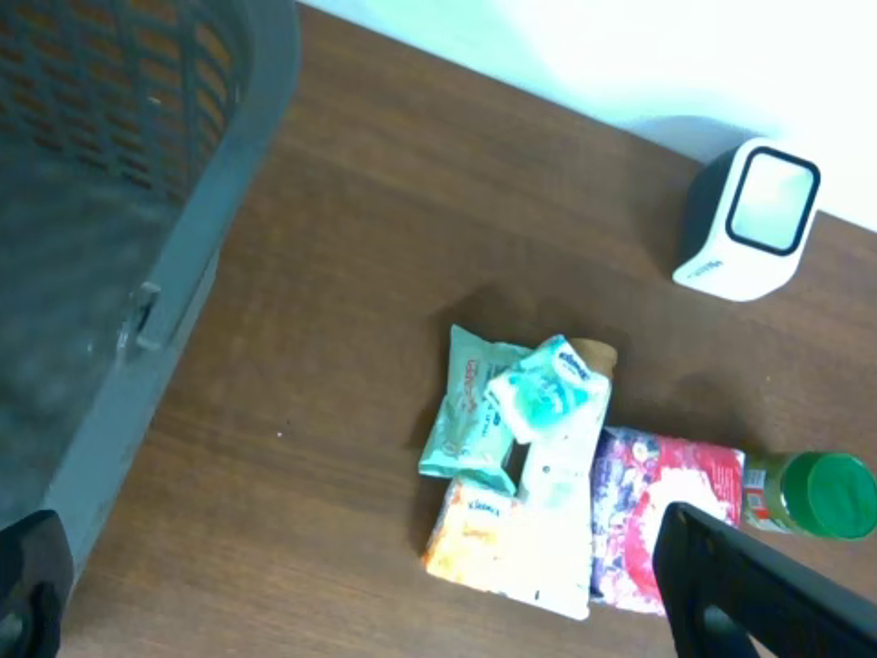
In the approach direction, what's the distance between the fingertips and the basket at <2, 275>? Roughly 0.33 m.
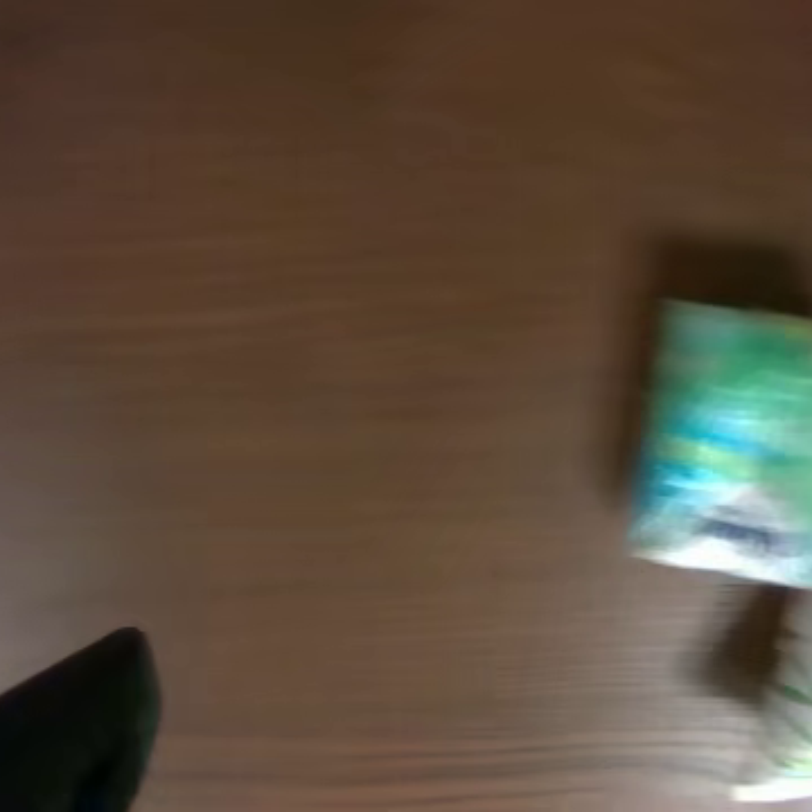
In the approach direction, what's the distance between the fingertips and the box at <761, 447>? Roughly 0.11 m.
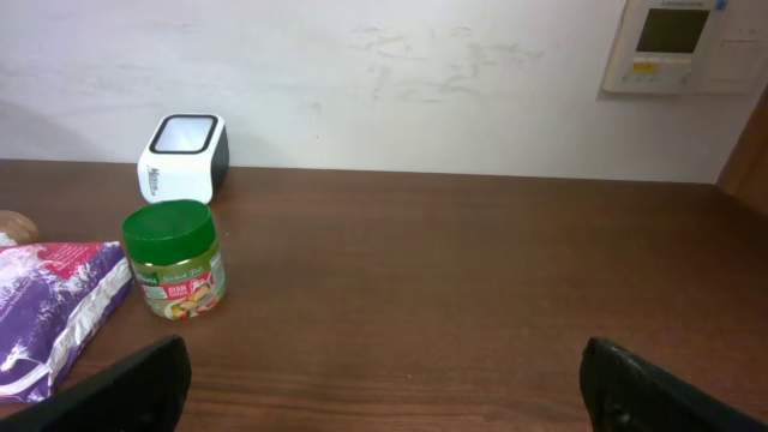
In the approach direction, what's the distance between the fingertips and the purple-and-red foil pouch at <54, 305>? Roughly 0.15 m.
